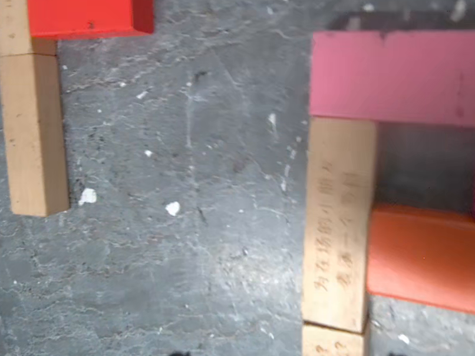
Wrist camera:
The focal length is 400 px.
* **the tan wooden block near (342,140) range from camera:** 14.5 cm.
* **the orange side block near (452,262) range from camera:** 13.5 cm.
* **the tan wooden block near (342,140) span:** 7.6 cm.
* **the tan wooden block near (342,140) width, estimated:** 2.4 cm.
* **Euclidean distance the tan wooden block near (342,140) to the orange side block near (452,262):** 5.4 cm.
